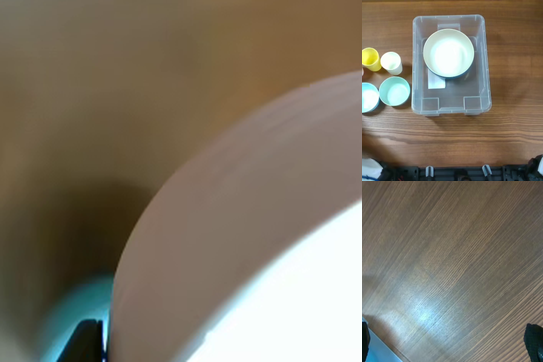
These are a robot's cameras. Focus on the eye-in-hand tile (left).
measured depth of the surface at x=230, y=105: 273mm.
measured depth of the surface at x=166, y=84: 254mm.
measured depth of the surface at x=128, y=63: 242mm.
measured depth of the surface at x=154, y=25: 240mm.
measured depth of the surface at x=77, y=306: 275mm.
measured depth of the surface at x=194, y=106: 264mm.
